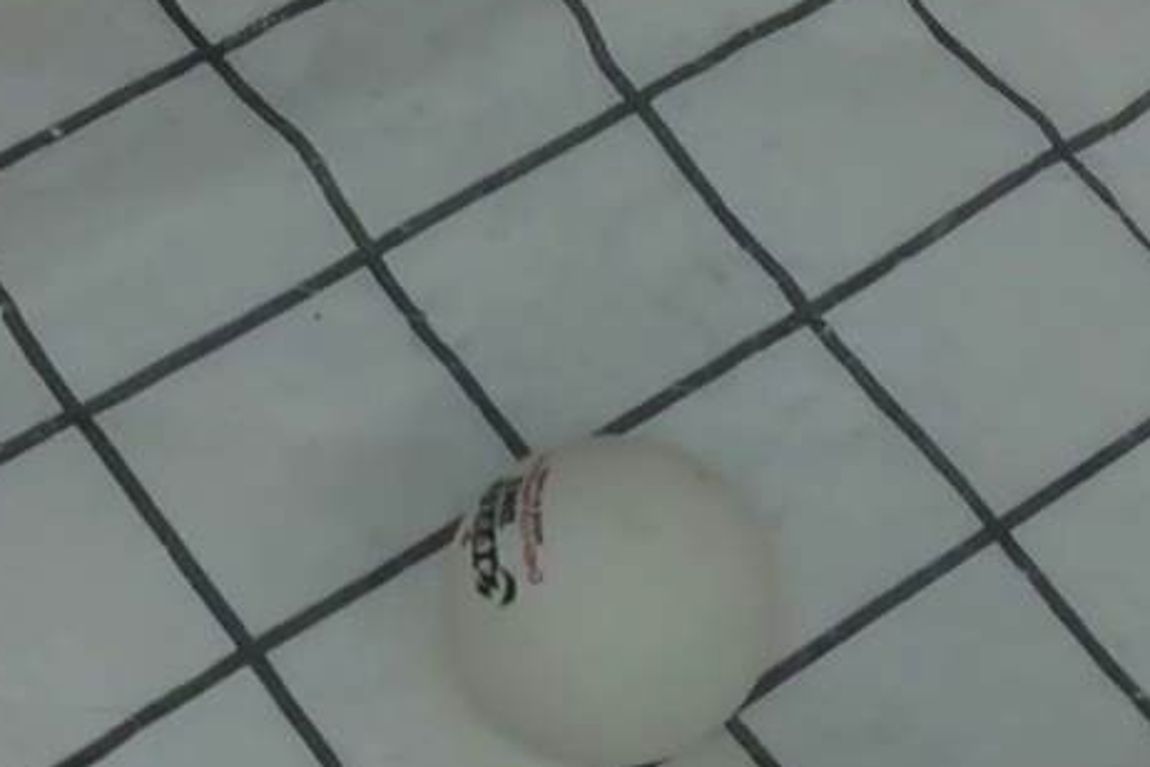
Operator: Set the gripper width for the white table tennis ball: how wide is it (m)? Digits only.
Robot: 0.038
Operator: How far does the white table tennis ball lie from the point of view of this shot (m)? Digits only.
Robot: 0.255
